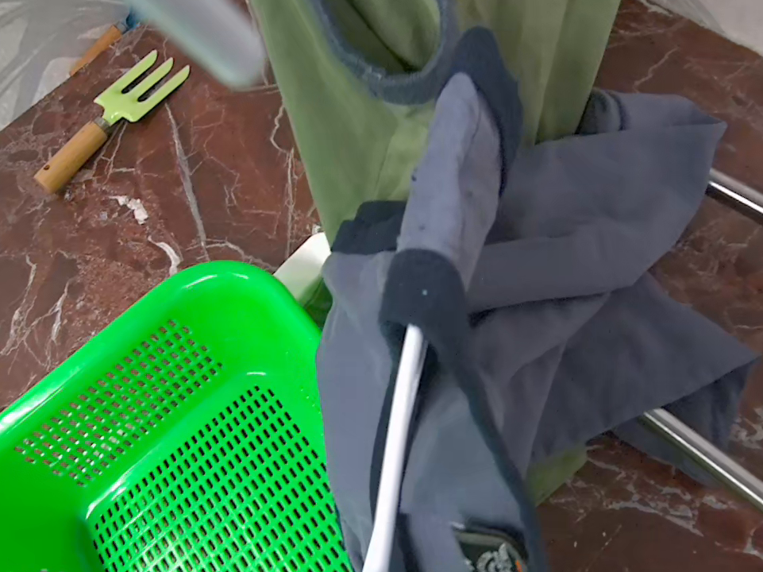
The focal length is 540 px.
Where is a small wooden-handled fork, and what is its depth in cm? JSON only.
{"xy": [123, 106], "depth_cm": 56.1}
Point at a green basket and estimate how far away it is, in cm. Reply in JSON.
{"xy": [134, 562], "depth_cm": 38.2}
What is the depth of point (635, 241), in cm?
31.6
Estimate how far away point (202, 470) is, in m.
0.402
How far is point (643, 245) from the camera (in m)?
0.318
